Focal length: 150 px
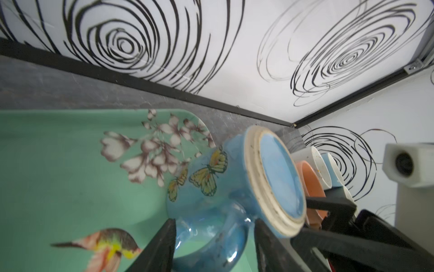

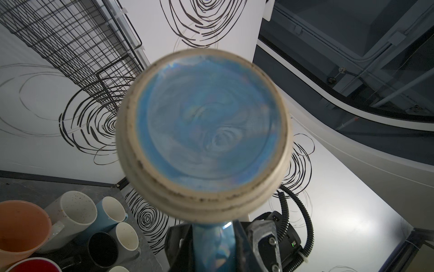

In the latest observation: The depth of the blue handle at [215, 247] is 7 cm.
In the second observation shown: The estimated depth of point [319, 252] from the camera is 66 cm.
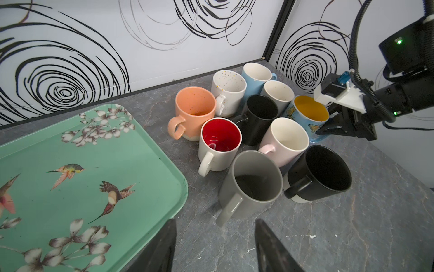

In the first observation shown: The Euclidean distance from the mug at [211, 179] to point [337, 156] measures 76 cm.
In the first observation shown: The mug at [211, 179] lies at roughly 12 cm from the camera.
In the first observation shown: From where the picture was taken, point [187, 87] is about 29 cm away.
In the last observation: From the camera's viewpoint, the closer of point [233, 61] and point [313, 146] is point [313, 146].
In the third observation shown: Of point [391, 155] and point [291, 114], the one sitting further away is point [391, 155].
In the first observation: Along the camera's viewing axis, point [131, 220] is 14 cm out.
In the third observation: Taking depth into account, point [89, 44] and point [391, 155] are 93 cm apart.
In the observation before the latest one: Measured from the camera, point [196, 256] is 7 cm away.
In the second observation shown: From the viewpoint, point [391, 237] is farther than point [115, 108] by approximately 16 cm.
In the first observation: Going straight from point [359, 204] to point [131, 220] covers 82 cm.
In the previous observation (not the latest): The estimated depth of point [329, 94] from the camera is 175 cm.
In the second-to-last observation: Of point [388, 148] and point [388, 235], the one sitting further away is point [388, 148].
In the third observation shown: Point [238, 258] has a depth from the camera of 26 cm.
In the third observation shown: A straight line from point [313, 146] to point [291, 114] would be 9 cm long.
